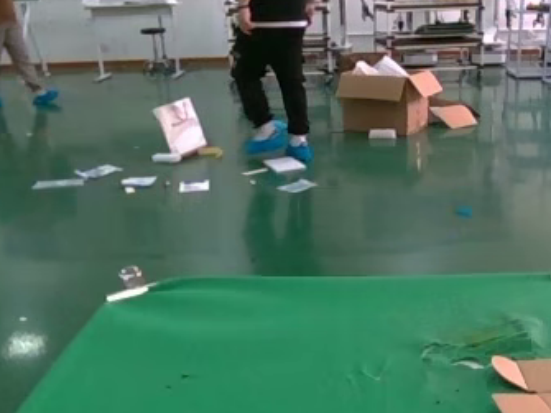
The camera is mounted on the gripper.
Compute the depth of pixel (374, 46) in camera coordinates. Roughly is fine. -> 5.3m.
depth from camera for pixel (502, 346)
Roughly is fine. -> 0.7m.
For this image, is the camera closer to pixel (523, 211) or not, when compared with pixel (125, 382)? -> No.
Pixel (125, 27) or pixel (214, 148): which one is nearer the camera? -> Pixel (214, 148).
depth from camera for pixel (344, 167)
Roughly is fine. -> 3.5m.
